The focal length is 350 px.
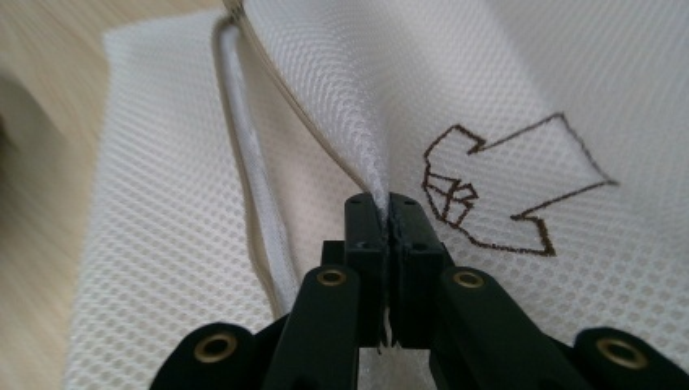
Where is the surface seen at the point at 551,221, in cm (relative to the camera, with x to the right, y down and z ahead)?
(6.3, 0.8, 10.7)

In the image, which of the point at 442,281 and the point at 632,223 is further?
the point at 632,223

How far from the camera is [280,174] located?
5.28 inches

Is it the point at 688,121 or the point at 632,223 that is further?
the point at 688,121

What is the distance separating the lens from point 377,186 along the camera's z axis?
0.349 feet

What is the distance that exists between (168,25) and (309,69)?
110 mm

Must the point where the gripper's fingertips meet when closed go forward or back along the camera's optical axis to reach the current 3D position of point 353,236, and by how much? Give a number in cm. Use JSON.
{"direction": "back", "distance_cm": 3.0}

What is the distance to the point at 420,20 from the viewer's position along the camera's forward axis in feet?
0.593

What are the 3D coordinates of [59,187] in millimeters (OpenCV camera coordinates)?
(-124, -4, 153)

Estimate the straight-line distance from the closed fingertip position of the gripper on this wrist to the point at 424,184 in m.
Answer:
0.026

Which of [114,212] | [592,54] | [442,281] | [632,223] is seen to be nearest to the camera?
[442,281]

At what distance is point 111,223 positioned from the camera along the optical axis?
0.133 meters

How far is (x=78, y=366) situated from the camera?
0.093m

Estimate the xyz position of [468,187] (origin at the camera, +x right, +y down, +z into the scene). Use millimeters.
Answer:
(43, -3, 120)

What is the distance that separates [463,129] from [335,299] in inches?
3.98

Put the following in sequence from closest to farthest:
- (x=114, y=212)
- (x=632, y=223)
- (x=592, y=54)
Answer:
(x=632, y=223), (x=114, y=212), (x=592, y=54)

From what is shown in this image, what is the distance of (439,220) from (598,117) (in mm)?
81

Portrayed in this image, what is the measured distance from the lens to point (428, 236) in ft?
0.263

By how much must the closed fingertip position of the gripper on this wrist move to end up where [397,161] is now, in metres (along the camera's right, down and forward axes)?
(0.011, -0.021, 0.020)

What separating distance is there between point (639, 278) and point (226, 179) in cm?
13.0

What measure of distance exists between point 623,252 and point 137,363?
134 millimetres

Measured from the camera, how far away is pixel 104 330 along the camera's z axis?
9.6cm

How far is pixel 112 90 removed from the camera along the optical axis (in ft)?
0.577

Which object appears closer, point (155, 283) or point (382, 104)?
point (155, 283)

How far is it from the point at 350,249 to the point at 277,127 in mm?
88

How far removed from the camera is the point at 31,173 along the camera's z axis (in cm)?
15.9

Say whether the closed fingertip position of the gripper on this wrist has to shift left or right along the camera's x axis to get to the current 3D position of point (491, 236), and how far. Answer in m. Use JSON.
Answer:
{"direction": "right", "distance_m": 0.035}
